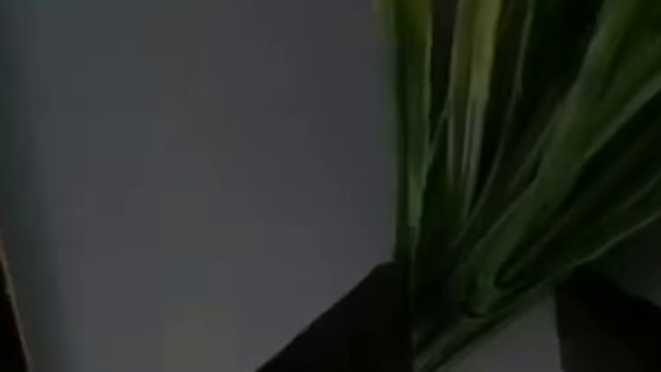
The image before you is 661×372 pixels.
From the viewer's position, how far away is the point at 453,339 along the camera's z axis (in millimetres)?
107

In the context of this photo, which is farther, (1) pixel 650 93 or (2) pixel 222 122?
(2) pixel 222 122

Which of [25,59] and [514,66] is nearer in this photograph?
[514,66]

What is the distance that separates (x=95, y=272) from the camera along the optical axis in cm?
13.4

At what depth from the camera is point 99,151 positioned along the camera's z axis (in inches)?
4.59

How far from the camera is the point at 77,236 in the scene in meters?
0.131

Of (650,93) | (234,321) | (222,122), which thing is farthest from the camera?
(234,321)

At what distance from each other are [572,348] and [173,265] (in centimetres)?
6.6

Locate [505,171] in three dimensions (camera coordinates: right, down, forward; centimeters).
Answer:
(2.2, -0.2, 9.0)

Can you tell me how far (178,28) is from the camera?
9.7cm

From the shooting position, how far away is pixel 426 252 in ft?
0.329

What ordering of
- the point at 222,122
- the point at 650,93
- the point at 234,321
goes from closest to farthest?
the point at 650,93, the point at 222,122, the point at 234,321

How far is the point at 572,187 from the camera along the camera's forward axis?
8.7 cm

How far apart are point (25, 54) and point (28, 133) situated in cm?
1.5

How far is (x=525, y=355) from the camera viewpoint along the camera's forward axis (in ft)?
0.348

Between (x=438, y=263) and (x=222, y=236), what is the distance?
35 mm

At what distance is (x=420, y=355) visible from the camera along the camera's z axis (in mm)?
109

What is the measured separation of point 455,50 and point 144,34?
4.2 cm

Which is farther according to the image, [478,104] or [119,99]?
[119,99]

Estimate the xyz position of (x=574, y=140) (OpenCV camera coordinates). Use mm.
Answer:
(29, -5, 84)

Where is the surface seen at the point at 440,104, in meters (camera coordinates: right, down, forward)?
(0.014, -0.010, 0.089)

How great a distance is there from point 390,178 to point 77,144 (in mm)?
52

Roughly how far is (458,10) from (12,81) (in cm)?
7.1
